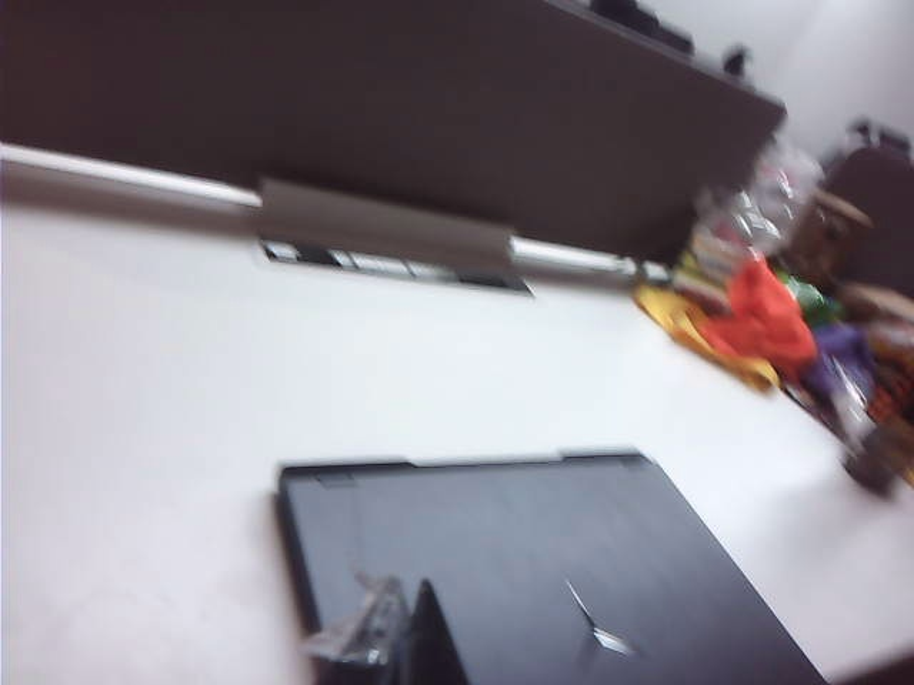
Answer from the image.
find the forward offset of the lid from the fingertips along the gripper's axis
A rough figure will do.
11 inches.
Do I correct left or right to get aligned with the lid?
Right.
